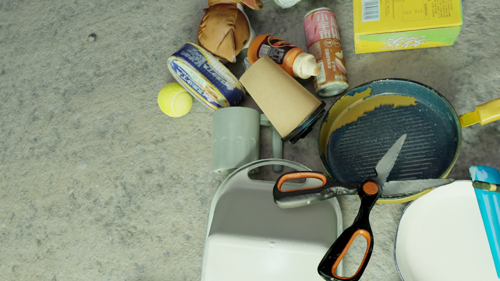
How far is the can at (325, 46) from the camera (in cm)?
61.7
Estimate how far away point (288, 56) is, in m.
0.578
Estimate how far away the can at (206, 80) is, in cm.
64.3
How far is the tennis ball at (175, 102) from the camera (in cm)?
68.0
